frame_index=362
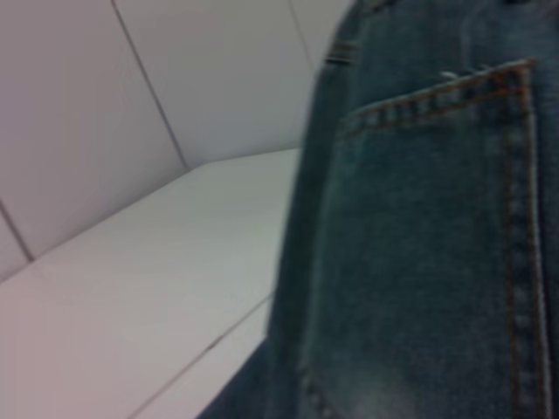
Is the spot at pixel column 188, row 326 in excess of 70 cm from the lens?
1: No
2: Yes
1
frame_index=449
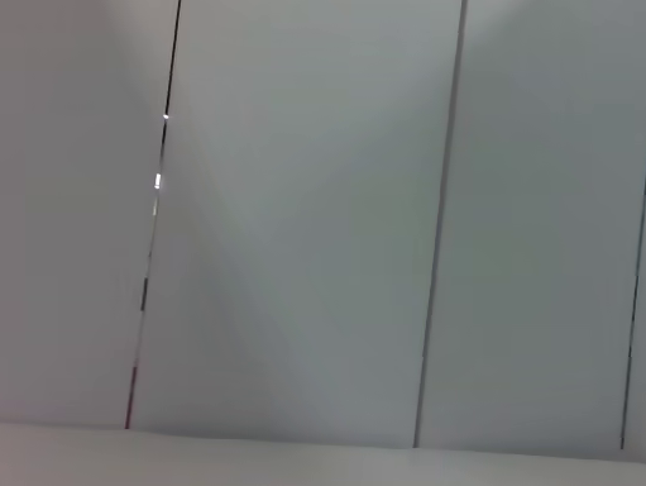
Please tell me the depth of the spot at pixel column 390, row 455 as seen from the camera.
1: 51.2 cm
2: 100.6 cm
2
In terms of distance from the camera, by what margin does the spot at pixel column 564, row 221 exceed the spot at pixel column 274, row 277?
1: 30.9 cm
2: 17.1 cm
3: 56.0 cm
2
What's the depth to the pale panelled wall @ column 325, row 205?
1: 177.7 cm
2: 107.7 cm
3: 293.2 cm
2
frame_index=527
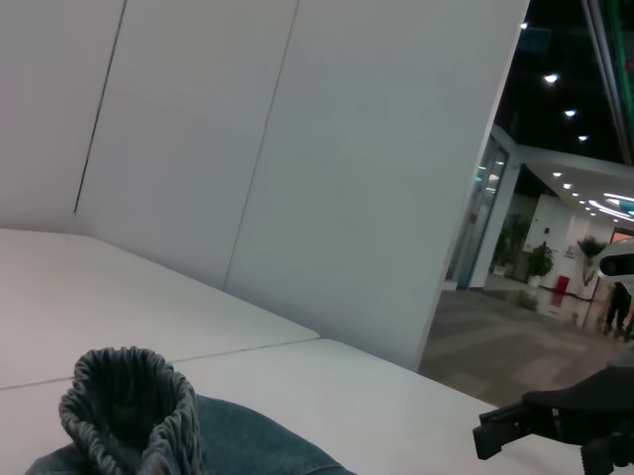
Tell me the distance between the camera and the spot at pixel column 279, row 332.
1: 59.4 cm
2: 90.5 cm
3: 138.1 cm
2
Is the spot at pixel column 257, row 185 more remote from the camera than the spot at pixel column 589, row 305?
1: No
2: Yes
1
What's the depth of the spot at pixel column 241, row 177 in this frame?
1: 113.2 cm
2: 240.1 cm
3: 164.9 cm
1
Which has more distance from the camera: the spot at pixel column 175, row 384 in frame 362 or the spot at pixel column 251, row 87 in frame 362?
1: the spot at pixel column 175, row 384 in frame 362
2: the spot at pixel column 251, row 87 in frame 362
2
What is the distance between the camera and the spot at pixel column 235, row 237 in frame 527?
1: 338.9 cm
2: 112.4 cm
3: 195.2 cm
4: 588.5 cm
2
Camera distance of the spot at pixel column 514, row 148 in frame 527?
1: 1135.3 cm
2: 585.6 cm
2
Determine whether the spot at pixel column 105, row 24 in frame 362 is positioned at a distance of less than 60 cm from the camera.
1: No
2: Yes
1
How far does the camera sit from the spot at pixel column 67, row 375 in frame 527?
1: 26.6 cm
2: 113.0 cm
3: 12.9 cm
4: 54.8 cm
4
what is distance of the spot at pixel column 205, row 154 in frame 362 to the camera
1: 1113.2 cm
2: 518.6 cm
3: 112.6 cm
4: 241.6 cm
3
